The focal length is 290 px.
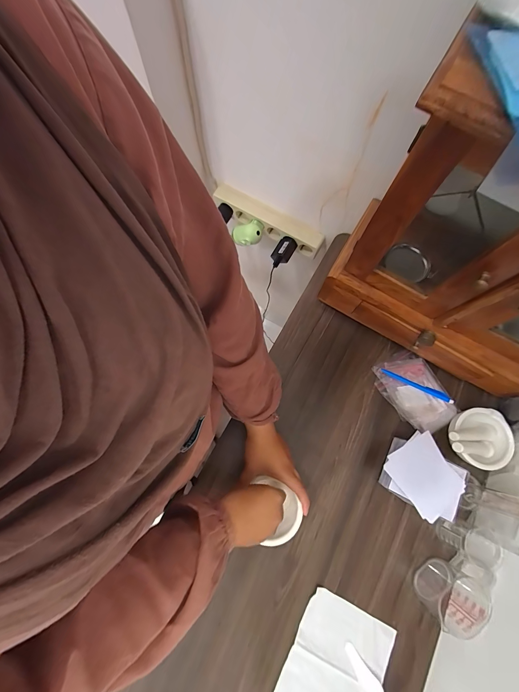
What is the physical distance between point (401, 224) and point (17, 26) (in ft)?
1.127

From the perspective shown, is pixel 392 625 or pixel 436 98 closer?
pixel 436 98

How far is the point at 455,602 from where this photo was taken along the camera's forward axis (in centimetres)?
43.9

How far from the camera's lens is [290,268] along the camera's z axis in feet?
3.086

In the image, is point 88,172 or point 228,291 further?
point 228,291

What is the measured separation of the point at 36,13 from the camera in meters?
0.119

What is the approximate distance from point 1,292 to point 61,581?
0.142 meters

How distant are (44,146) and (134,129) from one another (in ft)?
0.191

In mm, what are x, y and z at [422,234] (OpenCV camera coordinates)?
(262, -179, 461)

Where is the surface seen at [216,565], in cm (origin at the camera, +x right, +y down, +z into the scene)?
(-4.6, 23.3, 30.5)

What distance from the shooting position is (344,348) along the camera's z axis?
55.8cm

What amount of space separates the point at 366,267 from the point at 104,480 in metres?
0.419

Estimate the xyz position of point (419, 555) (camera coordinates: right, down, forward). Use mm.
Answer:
(265, 349, 476)

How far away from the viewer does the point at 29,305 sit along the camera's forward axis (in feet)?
0.420

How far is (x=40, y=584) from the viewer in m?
0.135

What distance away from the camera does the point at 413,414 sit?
0.515 metres

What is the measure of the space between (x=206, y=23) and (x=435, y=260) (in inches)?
19.63

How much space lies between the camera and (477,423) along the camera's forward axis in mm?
513

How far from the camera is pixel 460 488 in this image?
0.465 meters

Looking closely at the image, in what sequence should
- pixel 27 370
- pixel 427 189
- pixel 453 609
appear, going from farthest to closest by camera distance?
pixel 453 609 > pixel 427 189 > pixel 27 370

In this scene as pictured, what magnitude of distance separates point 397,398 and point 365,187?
0.387m

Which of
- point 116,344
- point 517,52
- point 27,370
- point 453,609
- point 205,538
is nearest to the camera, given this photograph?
point 27,370

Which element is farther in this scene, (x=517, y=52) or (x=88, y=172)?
(x=517, y=52)
